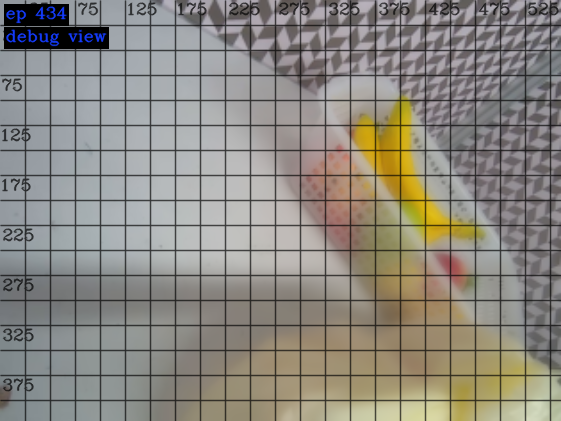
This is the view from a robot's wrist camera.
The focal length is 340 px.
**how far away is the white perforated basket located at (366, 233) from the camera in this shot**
0.358 m

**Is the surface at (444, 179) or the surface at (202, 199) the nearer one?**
the surface at (202, 199)

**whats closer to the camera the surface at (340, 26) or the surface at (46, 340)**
the surface at (46, 340)

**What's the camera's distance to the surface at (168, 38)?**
0.417 m

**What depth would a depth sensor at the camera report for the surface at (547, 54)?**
0.693 m

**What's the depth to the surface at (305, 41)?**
0.550 m

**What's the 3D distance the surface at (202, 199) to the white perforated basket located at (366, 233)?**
0.169 m

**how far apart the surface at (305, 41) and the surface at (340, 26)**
0.056 m

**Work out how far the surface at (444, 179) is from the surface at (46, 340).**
0.512 m

